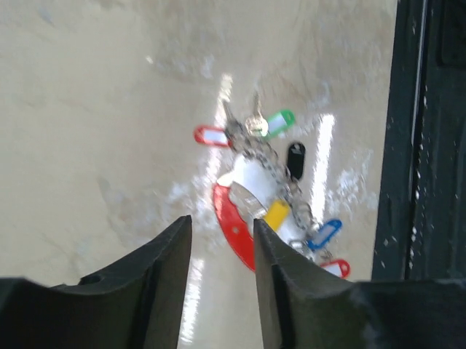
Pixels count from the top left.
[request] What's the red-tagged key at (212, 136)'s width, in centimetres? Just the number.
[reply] 2.3
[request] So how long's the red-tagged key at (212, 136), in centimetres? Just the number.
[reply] 4.1
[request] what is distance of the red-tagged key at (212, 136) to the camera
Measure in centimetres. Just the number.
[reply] 34.7
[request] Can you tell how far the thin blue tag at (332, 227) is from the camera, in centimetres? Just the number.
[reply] 33.1
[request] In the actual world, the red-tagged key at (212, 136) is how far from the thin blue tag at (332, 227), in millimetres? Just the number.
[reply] 178
